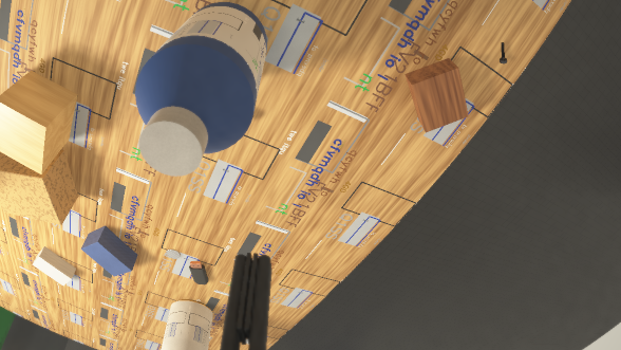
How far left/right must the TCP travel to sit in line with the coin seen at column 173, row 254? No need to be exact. My estimate is 14 cm to the left.
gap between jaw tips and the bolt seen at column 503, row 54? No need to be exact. 27 cm, roughly.
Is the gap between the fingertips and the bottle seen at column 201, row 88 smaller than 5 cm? no
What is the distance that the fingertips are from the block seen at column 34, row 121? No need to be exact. That's about 25 cm.
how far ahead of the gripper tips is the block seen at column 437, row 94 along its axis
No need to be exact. 18 cm ahead.
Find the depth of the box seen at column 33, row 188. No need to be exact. 29 cm or so.
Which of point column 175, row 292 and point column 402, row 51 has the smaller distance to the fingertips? It's point column 402, row 51.
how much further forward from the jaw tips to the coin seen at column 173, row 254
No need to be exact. About 21 cm, forward only.
